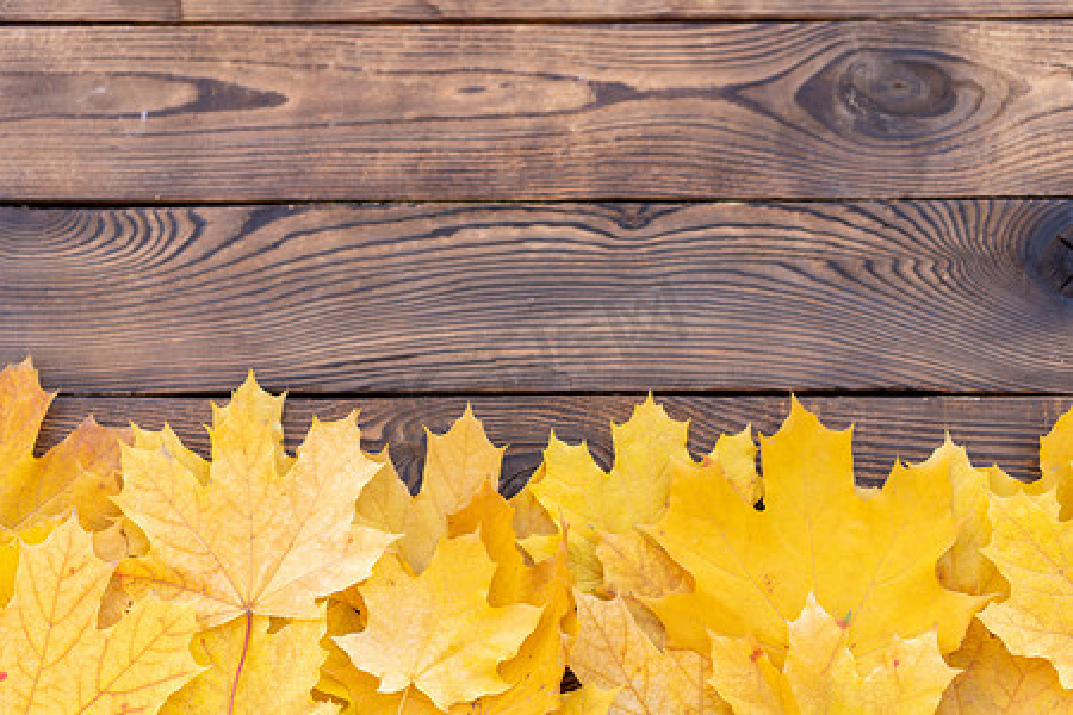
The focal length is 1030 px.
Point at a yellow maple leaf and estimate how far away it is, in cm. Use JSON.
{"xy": [809, 549], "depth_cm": 43.7}
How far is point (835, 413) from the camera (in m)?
0.52
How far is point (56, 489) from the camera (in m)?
0.49
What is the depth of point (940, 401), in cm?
51.5
